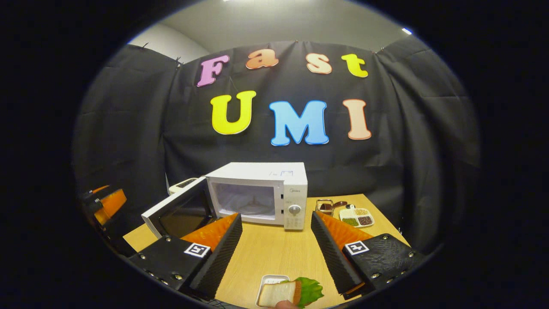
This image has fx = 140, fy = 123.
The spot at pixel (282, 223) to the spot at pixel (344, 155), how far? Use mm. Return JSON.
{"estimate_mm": 590}
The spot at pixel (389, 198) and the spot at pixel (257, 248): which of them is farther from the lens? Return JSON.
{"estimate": "spot at pixel (389, 198)"}
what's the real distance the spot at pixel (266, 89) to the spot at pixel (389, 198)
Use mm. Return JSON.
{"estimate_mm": 1230}
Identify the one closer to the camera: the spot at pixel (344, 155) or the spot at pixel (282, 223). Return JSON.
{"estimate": "spot at pixel (282, 223)"}
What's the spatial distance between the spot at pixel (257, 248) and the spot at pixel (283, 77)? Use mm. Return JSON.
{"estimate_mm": 1042}
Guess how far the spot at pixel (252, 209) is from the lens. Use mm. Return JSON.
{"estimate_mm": 556}
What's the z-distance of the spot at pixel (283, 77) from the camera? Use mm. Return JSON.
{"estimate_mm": 768}
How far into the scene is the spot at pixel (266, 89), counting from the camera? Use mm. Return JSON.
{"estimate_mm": 788}
